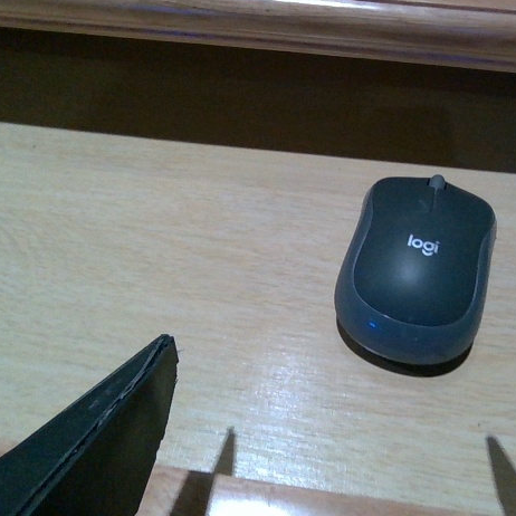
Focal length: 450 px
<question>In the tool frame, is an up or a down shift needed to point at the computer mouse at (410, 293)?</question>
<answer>Shift down.</answer>
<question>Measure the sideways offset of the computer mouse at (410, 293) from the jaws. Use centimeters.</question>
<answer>Approximately 2.4 centimeters right.</answer>
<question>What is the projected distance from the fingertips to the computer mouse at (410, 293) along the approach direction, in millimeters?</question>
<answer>I'd say 52 millimeters.</answer>
